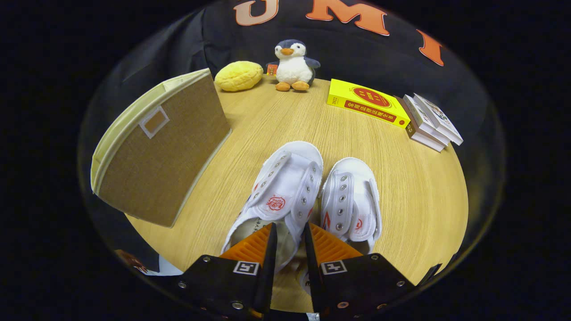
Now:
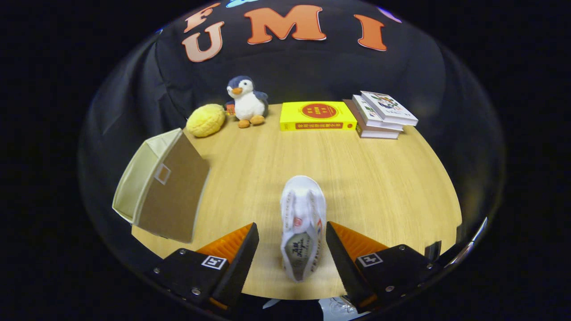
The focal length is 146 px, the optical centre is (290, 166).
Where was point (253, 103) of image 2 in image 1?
[301, 67]
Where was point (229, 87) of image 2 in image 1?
[278, 46]
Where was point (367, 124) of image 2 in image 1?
[420, 126]
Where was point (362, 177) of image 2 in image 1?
[410, 180]
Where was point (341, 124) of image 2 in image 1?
[394, 117]
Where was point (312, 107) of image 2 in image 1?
[364, 91]
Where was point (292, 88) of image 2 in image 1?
[343, 69]
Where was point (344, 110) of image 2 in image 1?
[397, 105]
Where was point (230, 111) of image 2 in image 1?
[271, 72]
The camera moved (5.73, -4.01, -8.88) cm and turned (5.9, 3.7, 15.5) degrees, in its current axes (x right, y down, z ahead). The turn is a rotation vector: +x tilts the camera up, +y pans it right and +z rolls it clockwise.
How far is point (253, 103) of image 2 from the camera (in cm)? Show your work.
Match in image 1: (301, 67)
Lens distortion: too large to triangulate
Depth ≈ 46.9 cm
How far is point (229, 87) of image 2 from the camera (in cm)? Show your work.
Match in image 1: (278, 46)
Lens distortion: too large to triangulate
Depth ≈ 41.2 cm
